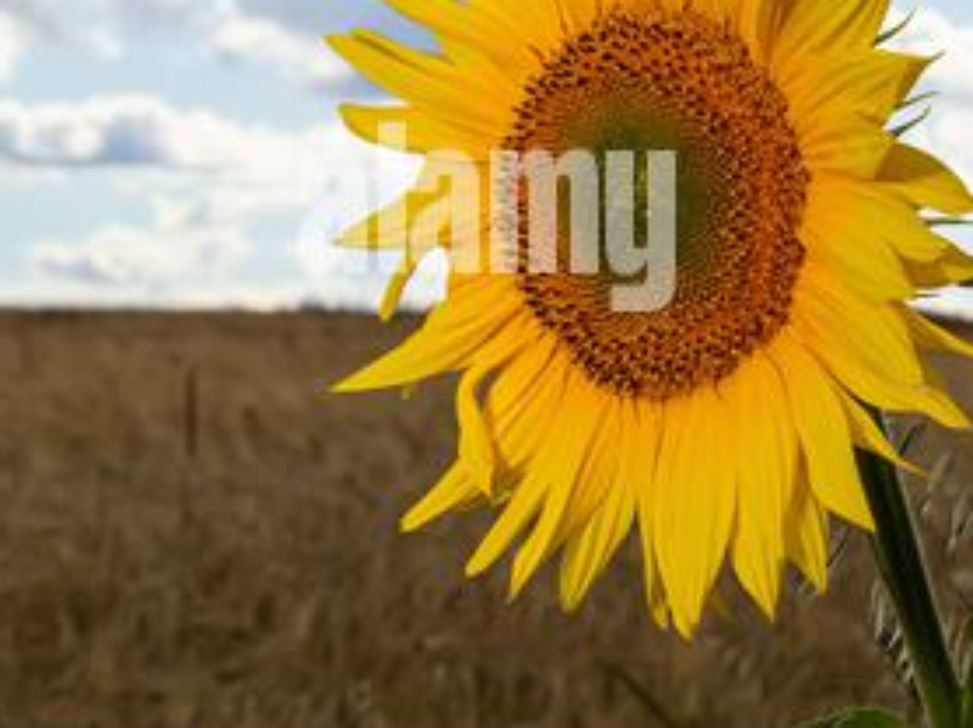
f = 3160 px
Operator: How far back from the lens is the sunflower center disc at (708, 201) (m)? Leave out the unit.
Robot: 0.745
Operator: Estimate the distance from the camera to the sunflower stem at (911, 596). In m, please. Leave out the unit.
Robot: 0.716
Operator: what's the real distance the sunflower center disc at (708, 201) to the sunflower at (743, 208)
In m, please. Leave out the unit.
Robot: 0.008
